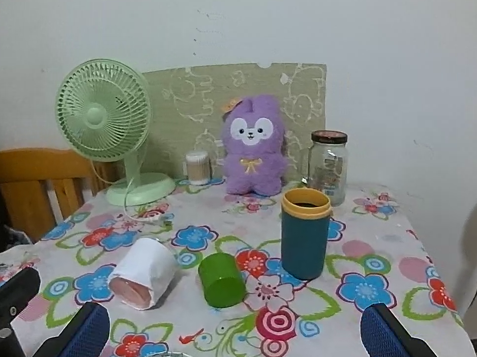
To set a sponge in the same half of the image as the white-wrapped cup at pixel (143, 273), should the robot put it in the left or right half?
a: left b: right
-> a
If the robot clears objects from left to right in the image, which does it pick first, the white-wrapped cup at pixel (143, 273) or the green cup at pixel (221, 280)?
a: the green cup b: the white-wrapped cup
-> b
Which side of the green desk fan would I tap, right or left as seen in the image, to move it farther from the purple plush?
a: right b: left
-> a
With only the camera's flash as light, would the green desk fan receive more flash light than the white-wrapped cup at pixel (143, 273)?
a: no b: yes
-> a
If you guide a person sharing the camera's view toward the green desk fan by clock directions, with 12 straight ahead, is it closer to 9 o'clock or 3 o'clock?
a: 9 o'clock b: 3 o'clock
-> a
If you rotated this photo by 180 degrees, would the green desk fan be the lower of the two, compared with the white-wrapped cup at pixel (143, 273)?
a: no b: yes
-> b
